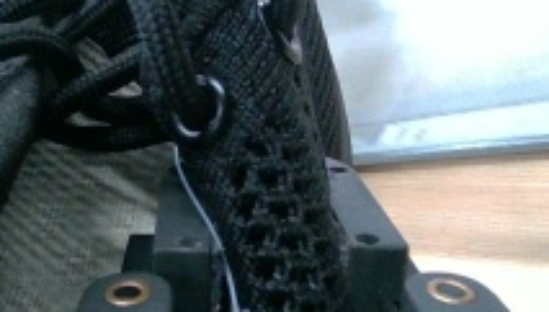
The spot at pixel (143, 145) sits 4 inches from the camera.
As the crow flies, the spot at pixel (78, 37) to the spot at pixel (480, 112) is 9 inches.
Looking at the spot at pixel (480, 112) and the spot at pixel (279, 122), the camera sits closer to the spot at pixel (279, 122).
In this image, the depth of the spot at pixel (454, 63) is roughly 13 inches.
